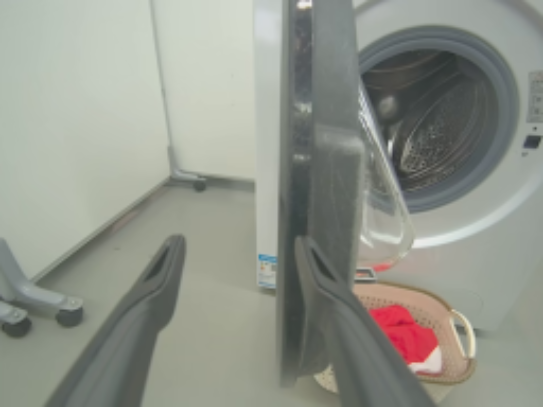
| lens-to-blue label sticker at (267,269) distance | 27.8 in. |
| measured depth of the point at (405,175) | 22.7 in. |
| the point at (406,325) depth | 21.2 in. |
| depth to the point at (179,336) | 22.3 in. |
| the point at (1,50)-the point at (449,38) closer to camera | The point at (449,38). |
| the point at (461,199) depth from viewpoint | 21.6 in. |
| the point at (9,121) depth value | 21.9 in. |
